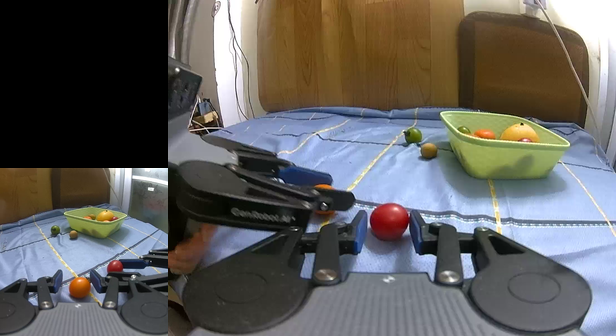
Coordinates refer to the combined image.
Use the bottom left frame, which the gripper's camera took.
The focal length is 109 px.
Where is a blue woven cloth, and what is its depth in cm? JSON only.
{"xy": [17, 257], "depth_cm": 21.3}
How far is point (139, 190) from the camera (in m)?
0.49
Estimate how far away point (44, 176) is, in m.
0.39
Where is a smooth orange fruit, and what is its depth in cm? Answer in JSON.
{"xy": [80, 287], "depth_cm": 12.4}
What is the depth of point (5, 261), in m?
0.20
